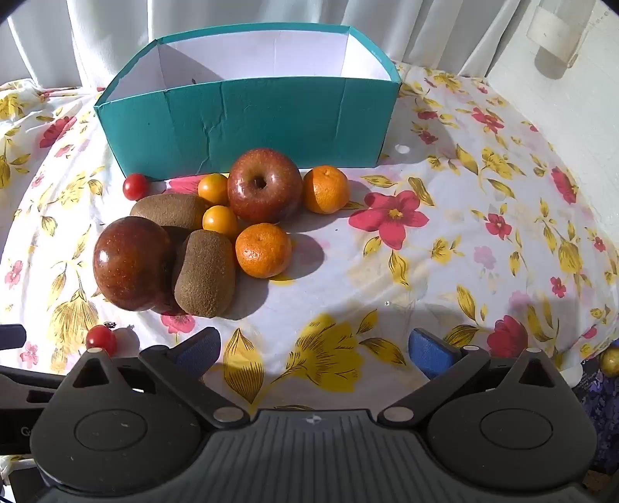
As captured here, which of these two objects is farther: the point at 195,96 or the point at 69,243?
the point at 69,243

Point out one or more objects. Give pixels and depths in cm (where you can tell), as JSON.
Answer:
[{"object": "teal box", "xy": [248, 124], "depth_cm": 23.4}, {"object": "white wall", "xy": [561, 116]}, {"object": "floral tablecloth", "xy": [464, 240], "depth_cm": 27.2}]

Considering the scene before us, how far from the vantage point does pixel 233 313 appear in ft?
0.71

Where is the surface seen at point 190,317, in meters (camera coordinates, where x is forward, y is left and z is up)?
(0.210, 0.096, -0.044)

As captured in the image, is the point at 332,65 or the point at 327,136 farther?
the point at 332,65

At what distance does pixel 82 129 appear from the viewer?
0.32 metres

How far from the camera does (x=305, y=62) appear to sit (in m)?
0.36

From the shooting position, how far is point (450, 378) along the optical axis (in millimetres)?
65

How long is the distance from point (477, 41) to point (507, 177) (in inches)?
15.37

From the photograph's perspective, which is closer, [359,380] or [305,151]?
[359,380]

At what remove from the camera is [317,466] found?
0.128 ft

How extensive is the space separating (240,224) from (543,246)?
360 millimetres

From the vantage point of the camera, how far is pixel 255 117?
0.754 feet

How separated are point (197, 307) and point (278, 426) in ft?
0.52

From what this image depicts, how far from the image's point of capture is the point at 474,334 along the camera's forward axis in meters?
0.22

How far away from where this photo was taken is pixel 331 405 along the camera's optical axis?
187mm

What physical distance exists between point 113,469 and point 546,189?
0.54m

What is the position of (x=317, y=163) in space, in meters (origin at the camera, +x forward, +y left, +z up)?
(0.293, -0.005, 0.103)
